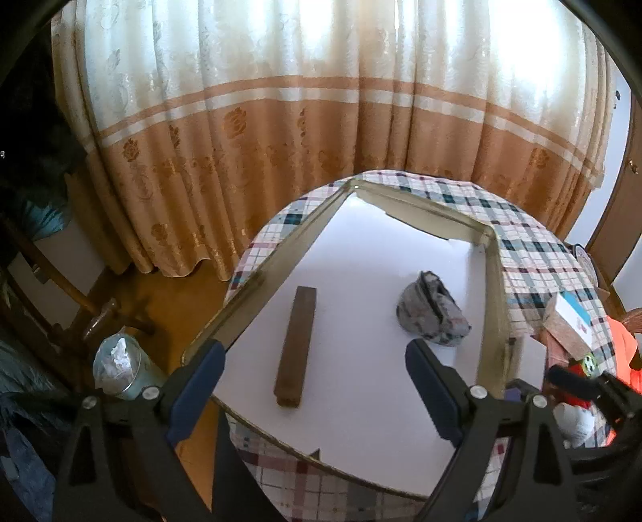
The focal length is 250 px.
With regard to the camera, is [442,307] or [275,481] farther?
[442,307]

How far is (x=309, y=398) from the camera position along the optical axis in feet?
0.51

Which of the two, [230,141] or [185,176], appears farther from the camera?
[185,176]

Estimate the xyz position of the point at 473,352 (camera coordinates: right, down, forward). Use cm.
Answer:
(13.9, 6.8, 17.4)

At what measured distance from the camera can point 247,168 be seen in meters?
0.64

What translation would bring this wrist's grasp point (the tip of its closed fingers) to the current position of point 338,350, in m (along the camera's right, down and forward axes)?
(0.019, 0.024, 0.053)

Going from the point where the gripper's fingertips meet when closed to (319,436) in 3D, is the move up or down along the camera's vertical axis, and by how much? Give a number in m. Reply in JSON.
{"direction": "down", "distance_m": 0.072}

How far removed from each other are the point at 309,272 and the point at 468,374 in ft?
0.57

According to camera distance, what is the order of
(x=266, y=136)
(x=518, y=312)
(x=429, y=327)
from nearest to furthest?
(x=429, y=327) < (x=518, y=312) < (x=266, y=136)

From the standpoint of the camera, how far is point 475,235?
254 millimetres

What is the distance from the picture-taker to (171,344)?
2.610 feet

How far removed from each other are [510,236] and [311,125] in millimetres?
512

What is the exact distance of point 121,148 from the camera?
0.54 metres

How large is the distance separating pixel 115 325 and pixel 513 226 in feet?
3.71

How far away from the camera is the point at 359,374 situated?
170 millimetres

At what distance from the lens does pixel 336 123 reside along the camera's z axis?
0.52 m

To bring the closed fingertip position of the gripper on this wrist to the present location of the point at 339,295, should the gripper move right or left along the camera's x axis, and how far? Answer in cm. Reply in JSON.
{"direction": "right", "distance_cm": 2.3}

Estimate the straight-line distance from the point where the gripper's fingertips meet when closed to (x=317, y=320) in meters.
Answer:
0.07

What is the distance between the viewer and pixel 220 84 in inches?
17.04

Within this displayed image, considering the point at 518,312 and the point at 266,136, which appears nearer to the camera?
the point at 518,312

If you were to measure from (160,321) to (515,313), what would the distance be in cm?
109.3

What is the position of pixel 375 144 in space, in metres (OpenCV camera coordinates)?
(0.154, -0.326, 0.541)

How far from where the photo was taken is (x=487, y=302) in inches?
7.81

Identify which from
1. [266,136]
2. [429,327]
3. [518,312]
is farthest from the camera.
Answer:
[266,136]

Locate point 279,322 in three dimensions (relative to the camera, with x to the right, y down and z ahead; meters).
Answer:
(-0.028, 0.039, 0.199)

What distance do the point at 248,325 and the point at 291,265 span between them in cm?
7.1

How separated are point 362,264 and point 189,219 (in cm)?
81.3
